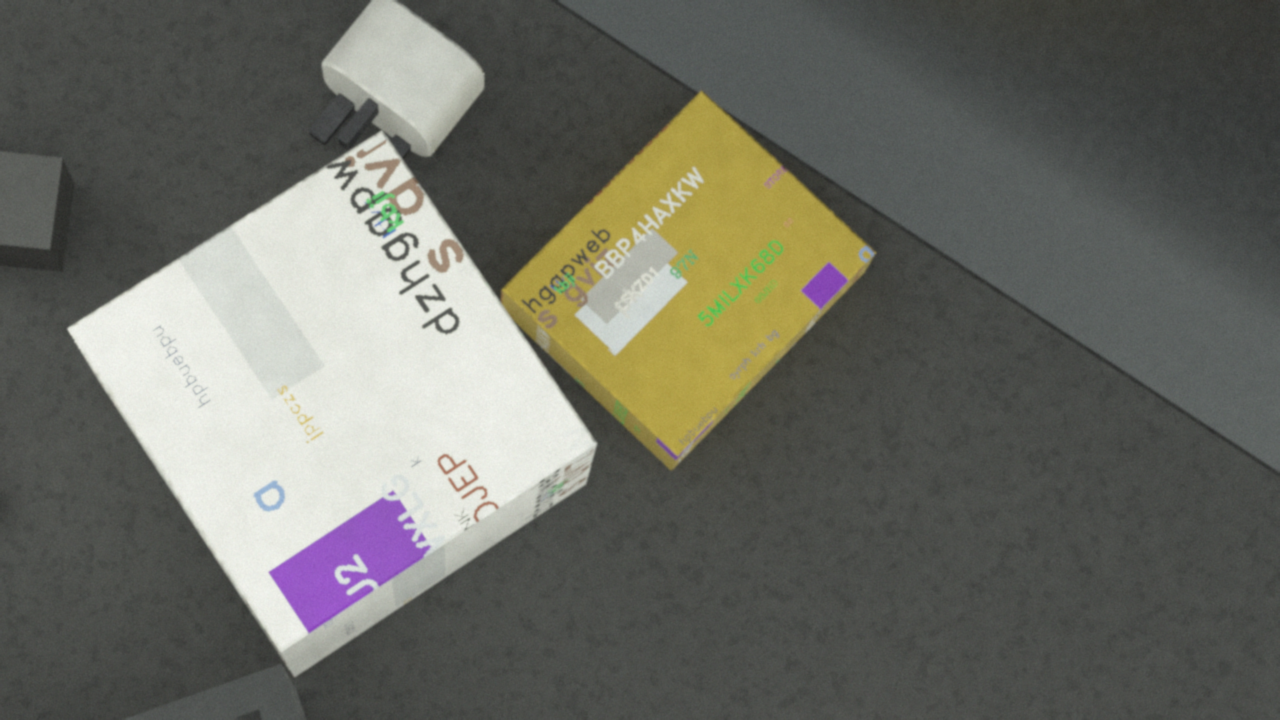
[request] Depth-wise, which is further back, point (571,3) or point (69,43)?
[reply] point (571,3)
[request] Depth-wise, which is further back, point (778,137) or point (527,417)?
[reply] point (778,137)
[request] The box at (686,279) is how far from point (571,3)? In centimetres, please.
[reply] 20.1
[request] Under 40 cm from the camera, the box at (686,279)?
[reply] No.
